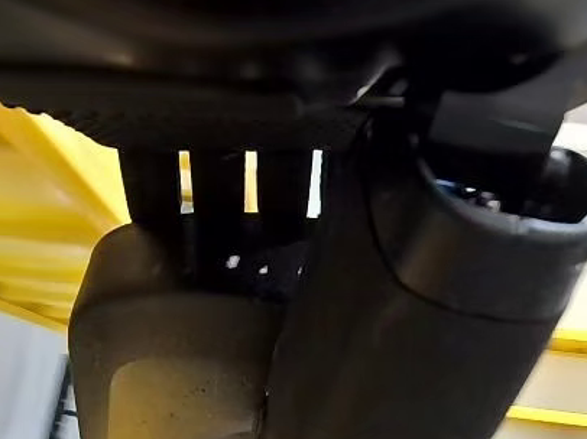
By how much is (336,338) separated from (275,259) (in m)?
0.036

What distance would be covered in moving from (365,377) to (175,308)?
49 millimetres

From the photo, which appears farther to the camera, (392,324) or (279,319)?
(279,319)

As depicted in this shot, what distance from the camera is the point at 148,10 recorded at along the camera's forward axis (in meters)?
0.054

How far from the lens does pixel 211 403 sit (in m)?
0.108

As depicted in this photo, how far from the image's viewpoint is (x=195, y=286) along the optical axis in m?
0.104

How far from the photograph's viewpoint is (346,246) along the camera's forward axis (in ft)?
0.243

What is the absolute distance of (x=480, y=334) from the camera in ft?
0.229

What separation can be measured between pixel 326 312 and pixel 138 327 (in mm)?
51

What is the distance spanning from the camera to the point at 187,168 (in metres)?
0.123

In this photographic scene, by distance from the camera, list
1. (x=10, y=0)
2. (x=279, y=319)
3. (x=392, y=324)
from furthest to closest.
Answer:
(x=279, y=319) > (x=392, y=324) > (x=10, y=0)

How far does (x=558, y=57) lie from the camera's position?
0.062 m

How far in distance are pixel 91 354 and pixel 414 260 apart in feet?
0.271

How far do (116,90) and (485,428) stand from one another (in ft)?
0.272

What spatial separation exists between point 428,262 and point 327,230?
0.060 ft

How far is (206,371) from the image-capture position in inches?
4.16

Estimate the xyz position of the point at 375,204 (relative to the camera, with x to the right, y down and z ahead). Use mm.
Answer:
(12, -2, 69)

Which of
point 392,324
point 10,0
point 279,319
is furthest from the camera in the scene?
point 279,319

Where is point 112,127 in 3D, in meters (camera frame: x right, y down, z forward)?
(-0.031, -0.015, 0.072)

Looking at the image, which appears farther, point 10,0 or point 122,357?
point 122,357

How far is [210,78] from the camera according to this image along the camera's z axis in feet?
0.193

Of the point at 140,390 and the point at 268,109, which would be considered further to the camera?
the point at 140,390

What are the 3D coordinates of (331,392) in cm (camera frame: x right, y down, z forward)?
(0.7, 3.2, 8.0)
